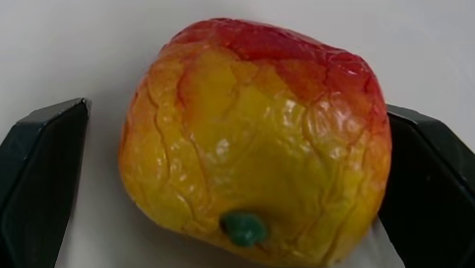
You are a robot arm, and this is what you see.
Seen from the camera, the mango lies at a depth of 6.5 cm.
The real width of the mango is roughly 4.9 cm.
